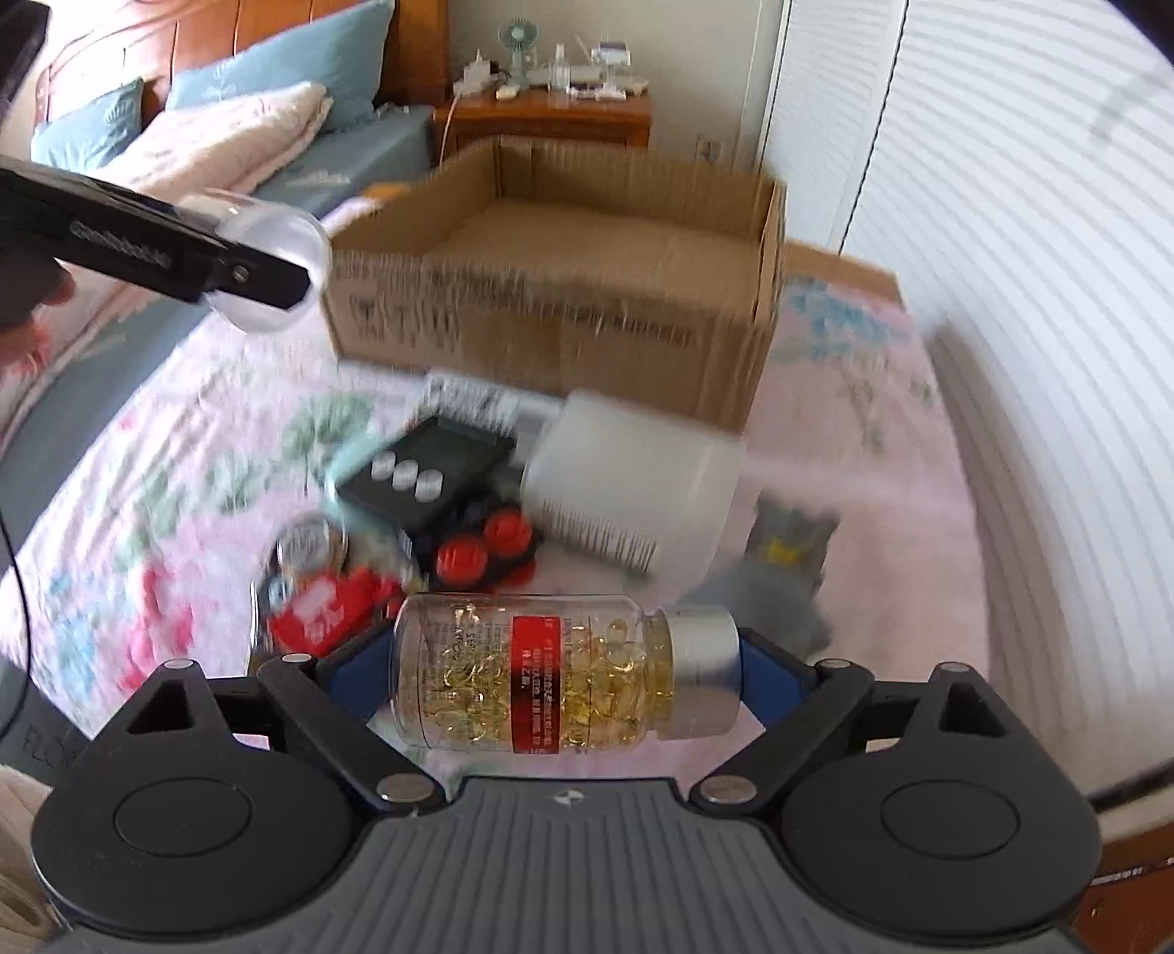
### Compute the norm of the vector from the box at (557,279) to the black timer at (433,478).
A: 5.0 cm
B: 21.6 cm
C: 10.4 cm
C

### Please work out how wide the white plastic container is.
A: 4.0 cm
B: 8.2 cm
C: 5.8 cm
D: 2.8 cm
B

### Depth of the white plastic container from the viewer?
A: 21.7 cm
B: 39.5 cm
A

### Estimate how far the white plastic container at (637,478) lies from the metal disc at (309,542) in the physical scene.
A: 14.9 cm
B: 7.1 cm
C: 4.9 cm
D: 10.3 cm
A

